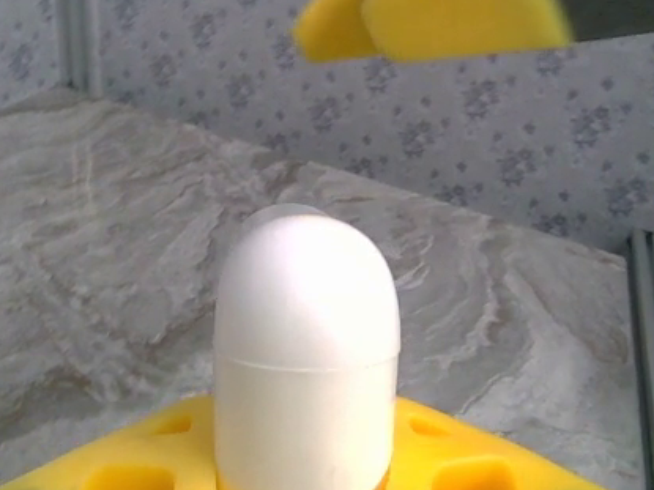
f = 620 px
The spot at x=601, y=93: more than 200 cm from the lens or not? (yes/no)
No.
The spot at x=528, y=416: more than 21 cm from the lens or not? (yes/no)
Yes.
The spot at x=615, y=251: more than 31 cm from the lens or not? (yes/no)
Yes.
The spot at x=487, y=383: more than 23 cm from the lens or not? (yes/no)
Yes.
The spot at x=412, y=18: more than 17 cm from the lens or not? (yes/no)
No.
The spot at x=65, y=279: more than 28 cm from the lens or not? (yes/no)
Yes.
